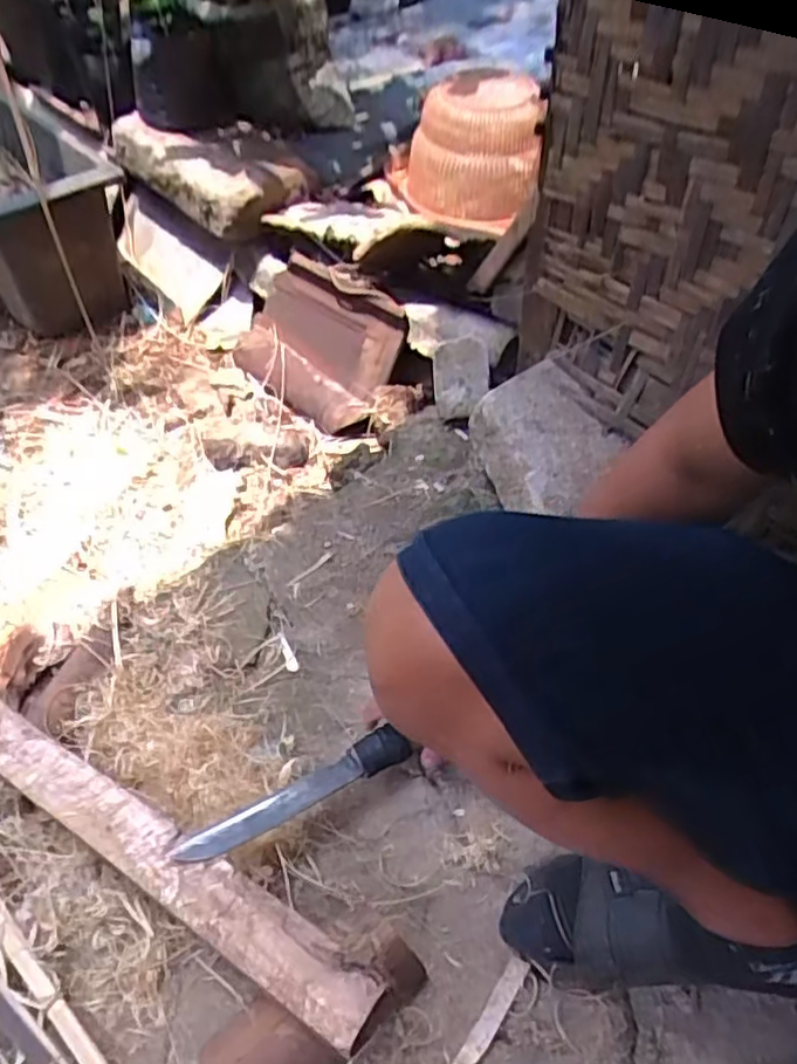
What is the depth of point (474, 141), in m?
1.072
